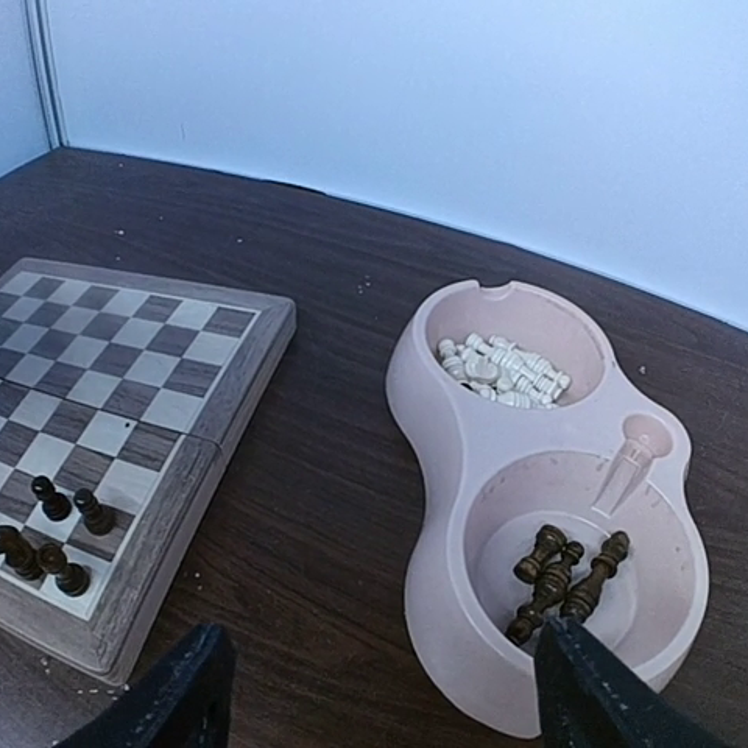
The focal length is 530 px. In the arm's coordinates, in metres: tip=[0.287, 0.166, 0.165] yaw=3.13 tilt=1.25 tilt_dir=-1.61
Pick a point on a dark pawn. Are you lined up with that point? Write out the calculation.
Dark pawn: at (69, 575)
Where the gripper would land if lowered vertically: (366, 747)
Gap right in the image: about -0.143 m
Gap up in the image: about 0.058 m
Image right, in the arm's axes = (cos(yaw), sin(yaw)) = (cos(3.13), sin(3.13)) = (-1.000, 0.012)
Image up, in the arm's axes = (-sin(yaw), cos(yaw)) = (-0.012, -1.000)
Move = gap right * image right + gap up * image up = -0.143 * (-1.000, 0.012) + 0.058 * (-0.012, -1.000) = (0.142, -0.060) m
Goal = tip + move = (0.287, 0.166) + (0.142, -0.060) = (0.429, 0.106) m
Length of the move = sqrt(0.142^2 + (-0.060)^2) = 0.154 m
Lined up (within 0.02 m)? 0.154 >= 0.02, so no
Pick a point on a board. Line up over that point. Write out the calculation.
Board: at (114, 382)
Where the gripper would land if lowered vertically: (366, 747)
Gap right in the image: about -0.166 m
Gap up in the image: about 0.198 m
Image right, in the arm's axes = (cos(yaw), sin(yaw)) = (cos(3.13), sin(3.13)) = (-1.000, 0.012)
Image up, in the arm's axes = (-sin(yaw), cos(yaw)) = (-0.012, -1.000)
Move = gap right * image right + gap up * image up = -0.166 * (-1.000, 0.012) + 0.198 * (-0.012, -1.000) = (0.164, -0.200) m
Goal = tip + move = (0.287, 0.166) + (0.164, -0.200) = (0.451, -0.034) m
Length of the move = sqrt(0.164^2 + (-0.200)^2) = 0.259 m
Lined up before the move (within 0.02 m)? 0.259 >= 0.02, so no
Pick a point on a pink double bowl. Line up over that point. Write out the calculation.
Pink double bowl: at (596, 466)
Where the gripper would land if lowered vertically: (366, 747)
Gap right in the image: about 0.124 m
Gap up in the image: about 0.131 m
Image right, in the arm's axes = (cos(yaw), sin(yaw)) = (cos(3.13), sin(3.13)) = (-1.000, 0.012)
Image up, in the arm's axes = (-sin(yaw), cos(yaw)) = (-0.012, -1.000)
Move = gap right * image right + gap up * image up = 0.124 * (-1.000, 0.012) + 0.131 * (-0.012, -1.000) = (-0.126, -0.130) m
Goal = tip + move = (0.287, 0.166) + (-0.126, -0.130) = (0.161, 0.036) m
Length of the move = sqrt((-0.126)^2 + (-0.130)^2) = 0.181 m
Lined up before the move (within 0.02 m)? 0.181 >= 0.02, so no
